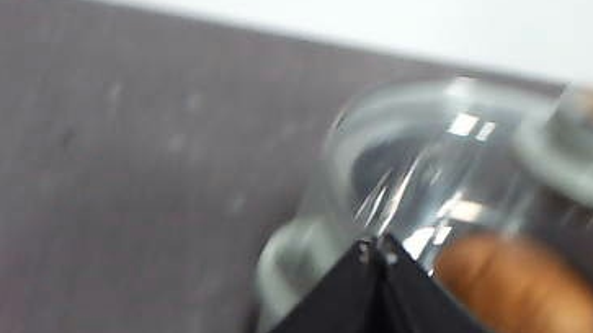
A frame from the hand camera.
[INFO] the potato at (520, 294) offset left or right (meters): right: 0.070
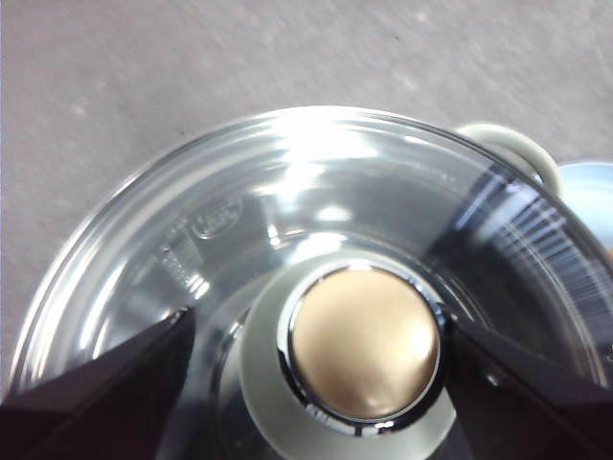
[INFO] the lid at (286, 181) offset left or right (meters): left: 0.013
